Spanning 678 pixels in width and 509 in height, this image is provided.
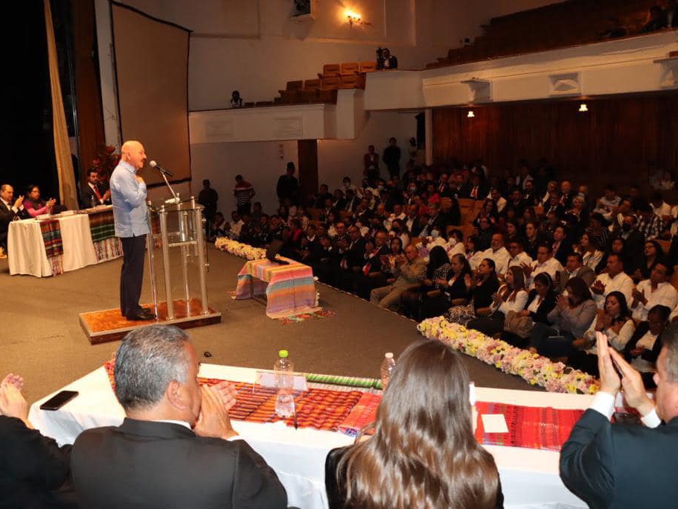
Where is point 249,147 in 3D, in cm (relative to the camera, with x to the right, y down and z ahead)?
(-190, -227, 1553)

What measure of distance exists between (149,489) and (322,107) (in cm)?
1130

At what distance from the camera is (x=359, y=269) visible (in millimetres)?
8787

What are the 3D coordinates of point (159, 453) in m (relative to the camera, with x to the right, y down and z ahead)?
(-0.44, 0.49, 1.78)

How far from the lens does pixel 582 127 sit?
12003mm

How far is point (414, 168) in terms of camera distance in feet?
45.1

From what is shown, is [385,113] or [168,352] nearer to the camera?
[168,352]

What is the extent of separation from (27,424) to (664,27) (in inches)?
329

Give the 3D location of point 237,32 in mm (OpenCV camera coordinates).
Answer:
(-2063, -4520, 14848)

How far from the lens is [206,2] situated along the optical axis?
47.4ft

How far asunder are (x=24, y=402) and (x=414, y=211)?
8.06 m

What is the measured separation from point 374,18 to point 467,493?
15534 mm

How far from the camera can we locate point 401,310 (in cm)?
768

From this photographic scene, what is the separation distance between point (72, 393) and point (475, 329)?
3.78 metres

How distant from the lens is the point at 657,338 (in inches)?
193

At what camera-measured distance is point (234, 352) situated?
228 inches

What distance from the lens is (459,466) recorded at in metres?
1.72

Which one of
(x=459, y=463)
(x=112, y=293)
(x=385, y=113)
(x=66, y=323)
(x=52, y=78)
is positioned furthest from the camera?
(x=385, y=113)

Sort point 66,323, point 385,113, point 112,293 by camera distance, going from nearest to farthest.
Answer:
point 66,323
point 112,293
point 385,113

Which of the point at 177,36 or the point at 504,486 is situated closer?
the point at 504,486

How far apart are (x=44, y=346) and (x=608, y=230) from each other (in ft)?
19.3

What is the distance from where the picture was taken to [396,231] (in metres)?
9.26

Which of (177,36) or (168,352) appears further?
(177,36)
